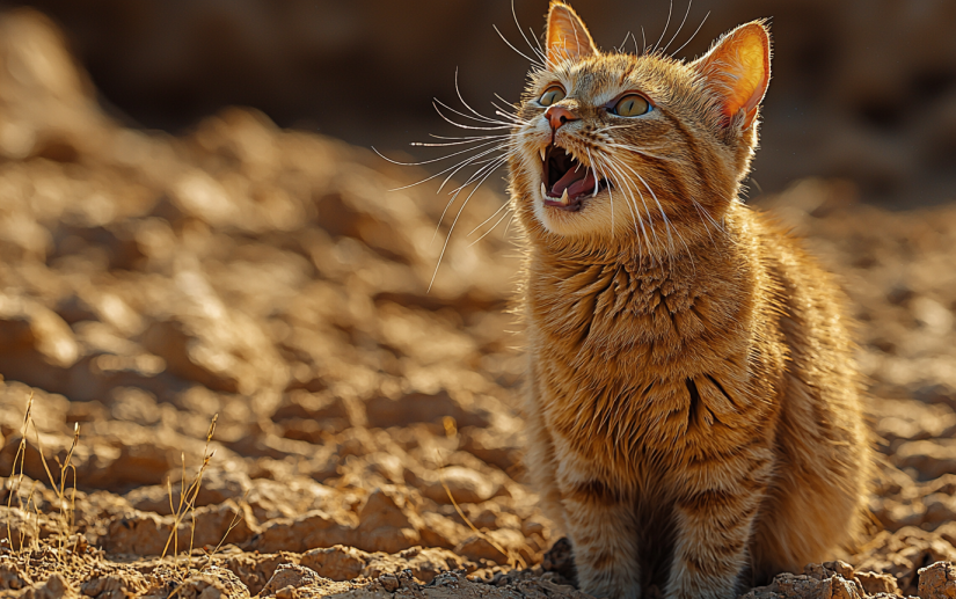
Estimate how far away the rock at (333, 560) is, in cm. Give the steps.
Edges: (302, 554), (363, 568)
True span ≈ 21.0 cm
Span in the image = √((363 - 302)² + (568 - 554)²) = 63 px
Focal length ≈ 730 px
Depth = focal length · true span / span in the image = 730 · 21.0 / 63 = 243.3 cm
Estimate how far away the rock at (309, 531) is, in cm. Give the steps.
Edges: (250, 544), (354, 529)
True span ≈ 38.2 cm
Span in the image = √((354 - 250)² + (544 - 529)²) = 105 px
Depth = focal length · true span / span in the image = 730 · 38.2 / 105 = 265.6 cm
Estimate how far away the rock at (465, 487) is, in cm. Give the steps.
Edges: (423, 487), (497, 486)
True span ≈ 33.5 cm
Span in the image = √((497 - 423)² + (487 - 486)²) = 74 px
Depth = focal length · true span / span in the image = 730 · 33.5 / 74 = 330.5 cm
